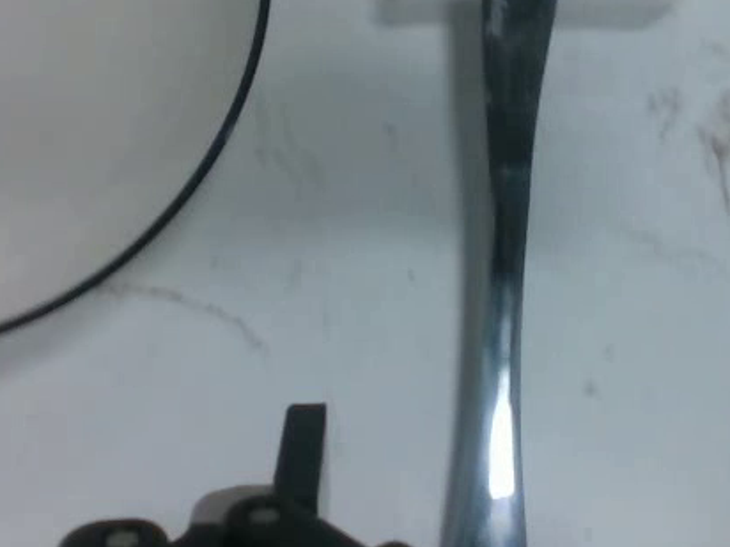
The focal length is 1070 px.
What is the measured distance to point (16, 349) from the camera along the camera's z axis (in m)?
0.263

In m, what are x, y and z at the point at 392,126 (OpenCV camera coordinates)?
(0.007, -0.037, 0.268)

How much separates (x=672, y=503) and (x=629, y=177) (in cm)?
8.6

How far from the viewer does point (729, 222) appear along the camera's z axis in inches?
10.99

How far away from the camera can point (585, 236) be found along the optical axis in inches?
10.82

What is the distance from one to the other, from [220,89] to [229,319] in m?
0.057

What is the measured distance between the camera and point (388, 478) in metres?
0.275

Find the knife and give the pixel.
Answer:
[504, 264]

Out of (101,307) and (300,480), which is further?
(101,307)

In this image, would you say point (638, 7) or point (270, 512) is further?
point (638, 7)

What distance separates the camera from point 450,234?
0.890ft

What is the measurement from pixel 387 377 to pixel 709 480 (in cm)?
9.0

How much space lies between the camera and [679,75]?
275mm

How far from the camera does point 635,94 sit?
0.274 meters

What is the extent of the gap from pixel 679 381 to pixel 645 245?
3.7cm

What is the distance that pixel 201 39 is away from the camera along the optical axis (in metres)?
0.254

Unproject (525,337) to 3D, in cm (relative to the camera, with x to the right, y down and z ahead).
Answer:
(4.1, 1.6, 27.5)
